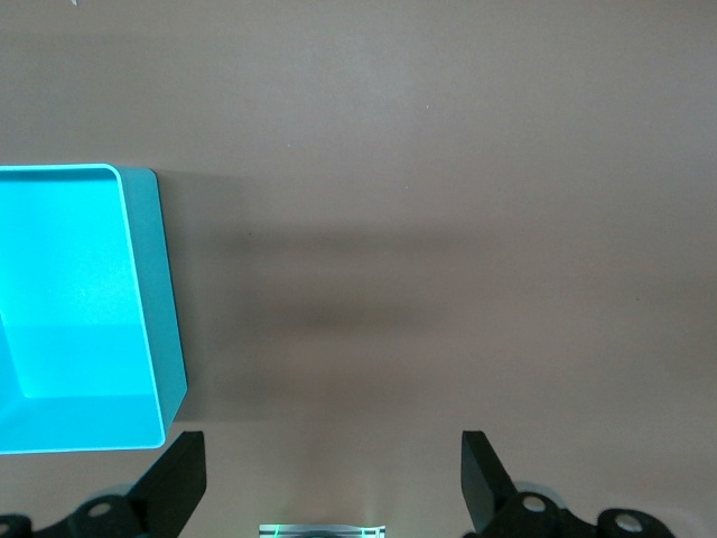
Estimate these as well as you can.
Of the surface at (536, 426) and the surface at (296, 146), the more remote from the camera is the surface at (536, 426).
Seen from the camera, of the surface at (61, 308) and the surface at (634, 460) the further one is the surface at (634, 460).
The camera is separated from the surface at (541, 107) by 20 in.
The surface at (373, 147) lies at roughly 20 in from the camera.
